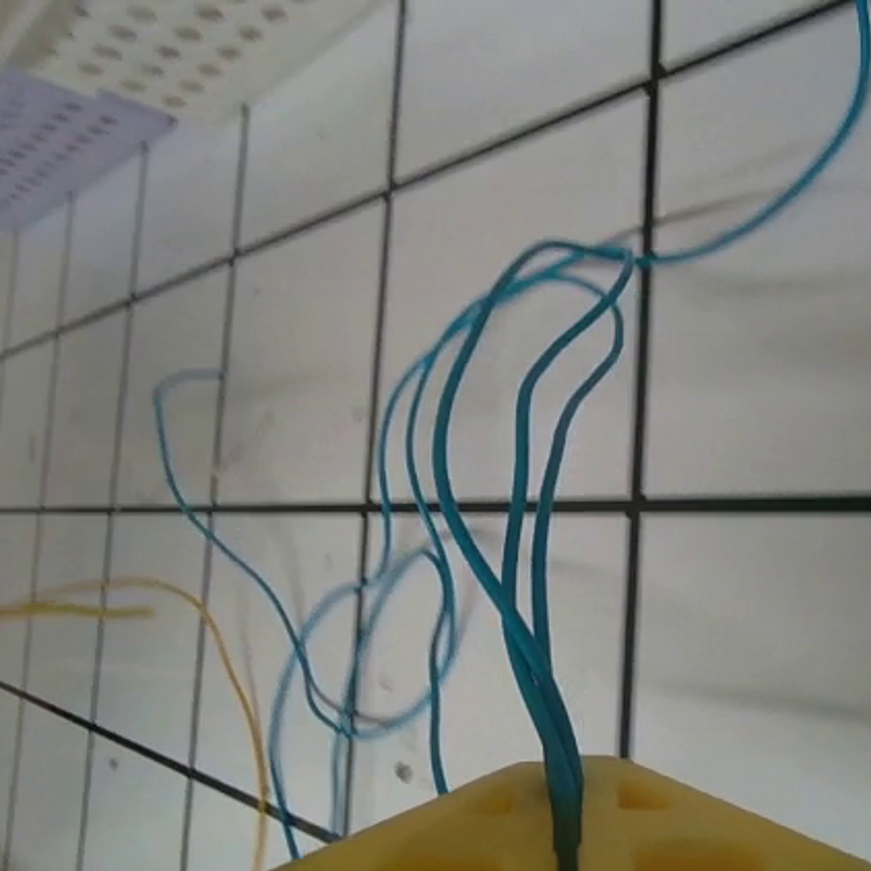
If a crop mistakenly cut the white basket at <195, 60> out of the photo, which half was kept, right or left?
Right

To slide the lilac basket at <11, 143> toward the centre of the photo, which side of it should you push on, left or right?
Left

